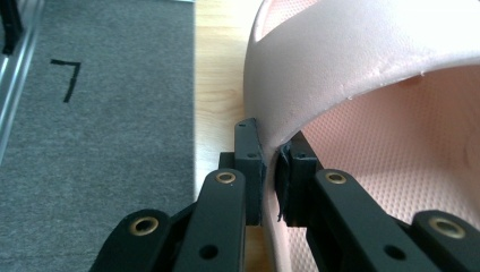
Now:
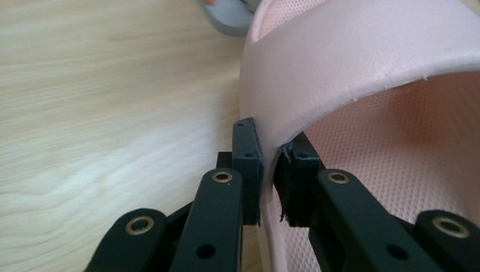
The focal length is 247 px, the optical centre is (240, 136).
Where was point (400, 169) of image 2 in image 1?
out of view
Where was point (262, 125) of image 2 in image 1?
moved
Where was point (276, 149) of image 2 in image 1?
moved
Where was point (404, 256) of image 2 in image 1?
on the gripper
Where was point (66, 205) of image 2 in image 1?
out of view
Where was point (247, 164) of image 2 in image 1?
on the gripper
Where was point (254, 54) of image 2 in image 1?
moved
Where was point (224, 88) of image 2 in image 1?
out of view
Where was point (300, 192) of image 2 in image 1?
on the gripper
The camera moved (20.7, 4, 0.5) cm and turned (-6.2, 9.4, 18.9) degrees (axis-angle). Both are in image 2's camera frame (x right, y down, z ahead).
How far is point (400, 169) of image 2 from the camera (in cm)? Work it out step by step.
Match in image 1: out of view, so can't triangulate
Depth by eye ≈ 17.4 cm
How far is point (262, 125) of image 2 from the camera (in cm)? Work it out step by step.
Match in image 1: it moved, so can't triangulate
Depth by eye ≈ 10.3 cm
